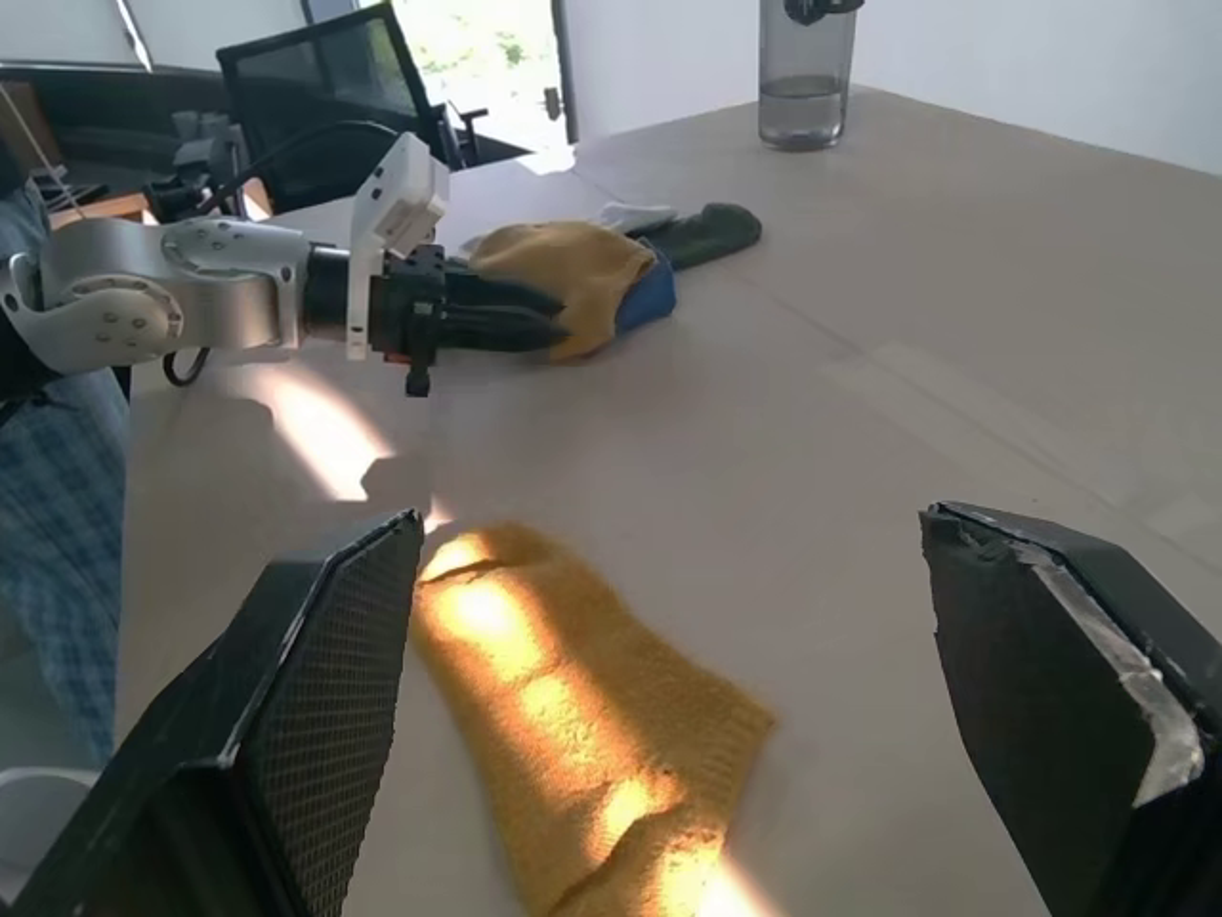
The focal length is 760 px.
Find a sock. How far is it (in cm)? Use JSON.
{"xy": [613, 749], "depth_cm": 24.6}
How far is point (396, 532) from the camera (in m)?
0.093
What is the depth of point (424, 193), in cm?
35.0
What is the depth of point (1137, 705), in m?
0.060
